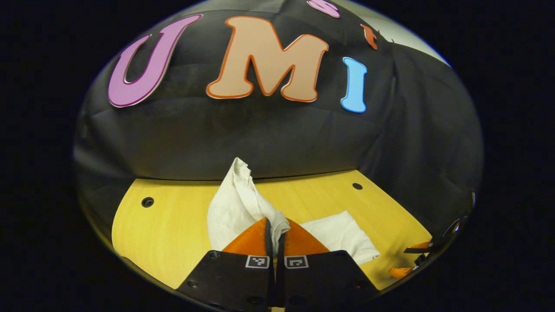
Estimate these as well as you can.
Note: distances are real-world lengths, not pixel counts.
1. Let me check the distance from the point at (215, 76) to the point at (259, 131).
It comes to 21 centimetres.
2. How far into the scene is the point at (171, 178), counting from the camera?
Estimated at 37 centimetres.
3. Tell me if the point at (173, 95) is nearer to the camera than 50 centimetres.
Yes
